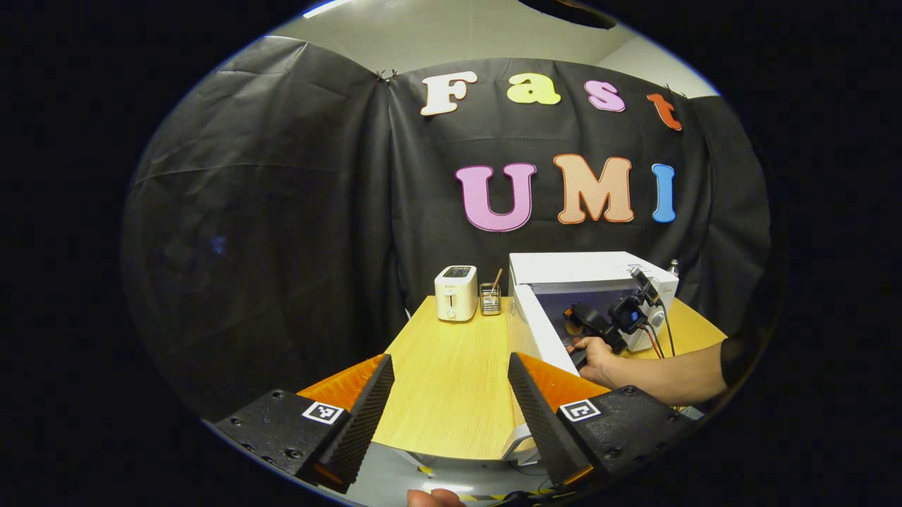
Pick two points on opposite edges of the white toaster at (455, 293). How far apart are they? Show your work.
Physical size ≈ 13.0 cm
Edges: (435, 293), (476, 293)
Apparent size = 476 - 435 = 41 px
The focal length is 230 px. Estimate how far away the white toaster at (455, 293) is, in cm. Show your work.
Distance from the camera = focal length × physical size / apparent size = 230 × 13.0 / 41 = 72.9 cm
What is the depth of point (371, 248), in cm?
80.9
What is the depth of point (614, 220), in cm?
69.9
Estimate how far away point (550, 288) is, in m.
0.399
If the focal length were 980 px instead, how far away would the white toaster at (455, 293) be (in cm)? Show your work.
Distance from the camera = focal length × physical size / apparent size = 980 × 13.0 / 41 = 310.7 cm
